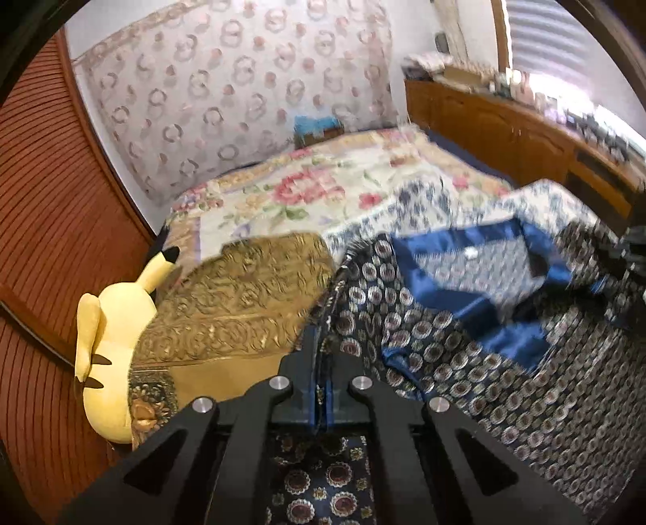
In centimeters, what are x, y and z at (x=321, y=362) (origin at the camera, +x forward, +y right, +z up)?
(9.7, 0.0, -3.8)

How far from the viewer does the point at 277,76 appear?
1.346 m

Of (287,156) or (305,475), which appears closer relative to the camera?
(305,475)

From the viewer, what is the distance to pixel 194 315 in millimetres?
195

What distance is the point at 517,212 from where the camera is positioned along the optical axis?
0.911 feet

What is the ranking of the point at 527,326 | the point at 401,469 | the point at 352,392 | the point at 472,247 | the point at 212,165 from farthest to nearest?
the point at 212,165, the point at 472,247, the point at 527,326, the point at 352,392, the point at 401,469

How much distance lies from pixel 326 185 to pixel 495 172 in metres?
0.759

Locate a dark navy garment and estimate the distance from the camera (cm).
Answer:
[505, 355], 16.2 cm

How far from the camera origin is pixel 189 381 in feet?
0.521

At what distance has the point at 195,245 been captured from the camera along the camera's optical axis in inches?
29.48

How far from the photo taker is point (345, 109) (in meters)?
1.637

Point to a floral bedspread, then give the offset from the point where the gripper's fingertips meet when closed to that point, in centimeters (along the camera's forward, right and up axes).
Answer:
(307, 190), offset (79.2, -5.0, 33.7)

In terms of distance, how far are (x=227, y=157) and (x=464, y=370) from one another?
1905 millimetres

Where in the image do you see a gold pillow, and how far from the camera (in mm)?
[238, 299], 200 mm

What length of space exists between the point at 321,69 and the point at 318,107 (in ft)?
1.036

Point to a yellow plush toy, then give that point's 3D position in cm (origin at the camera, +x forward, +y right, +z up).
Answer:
[117,347], at (37.2, -42.4, -16.4)

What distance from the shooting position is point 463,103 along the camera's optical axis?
1198mm

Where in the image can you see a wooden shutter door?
(49, 226)

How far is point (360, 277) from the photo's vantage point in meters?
0.198

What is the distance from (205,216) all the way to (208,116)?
1.027m

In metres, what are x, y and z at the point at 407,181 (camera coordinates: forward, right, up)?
(0.845, 0.321, 0.325)

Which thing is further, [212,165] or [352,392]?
[212,165]
